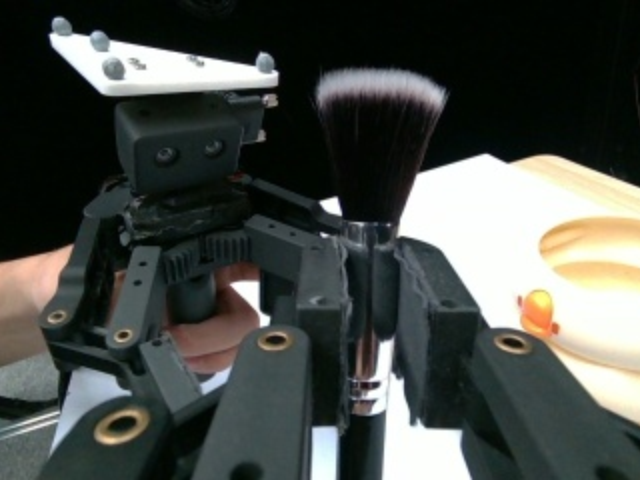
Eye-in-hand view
Give the depth of pixel <551, 61> relative to the camera.
A. 106.6 cm B. 52.4 cm C. 74.7 cm
=> A. 106.6 cm
Pixel <519, 67> and the silver ferrule at <367, 301>: distance?
A. 114.8 cm B. 33.6 cm C. 18.2 cm D. 62.1 cm
=> A. 114.8 cm
Tell me the distance from the camera to the orange beak at <535, 309>.
A. 19.6 cm B. 13.2 cm
=> A. 19.6 cm
Depth estimate for pixel <519, 67>, please.
A. 73.4 cm B. 103.7 cm
=> B. 103.7 cm
